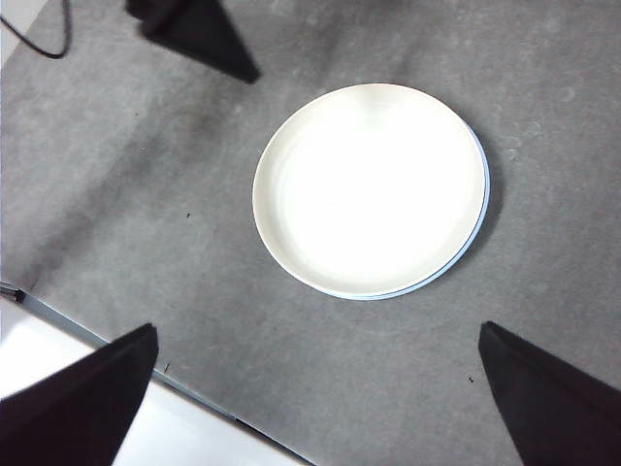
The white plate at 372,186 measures 20.1 centimeters across.
